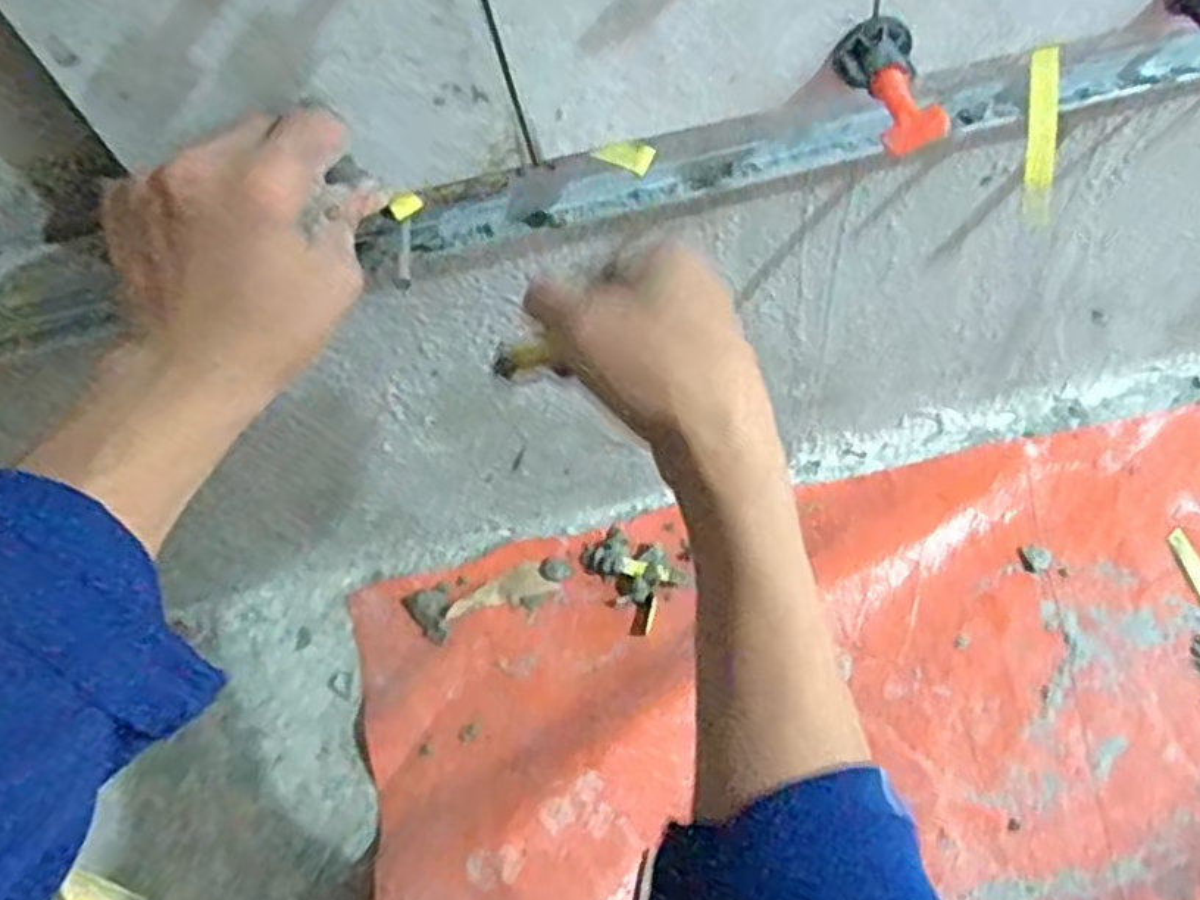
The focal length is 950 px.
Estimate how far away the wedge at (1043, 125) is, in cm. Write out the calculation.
Edges: (1047, 46), (1036, 224)
Physical size ≈ 8.0 cm
Size in the image = √((1047 - 1036)² + (224 - 46)²) = 178 px
Distance from the camera = focal length · physical size / size in the image = 950 · 8.0 / 178 = 42.7 cm
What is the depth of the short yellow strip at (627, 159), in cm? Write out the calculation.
Edges: (594, 151), (647, 173)
Physical size ≈ 2.5 cm
Size in the image = √((647 - 594)² + (173 - 151)²) = 57 px
Distance from the camera = focal length · physical size / size in the image = 950 · 2.5 / 57 = 41.7 cm
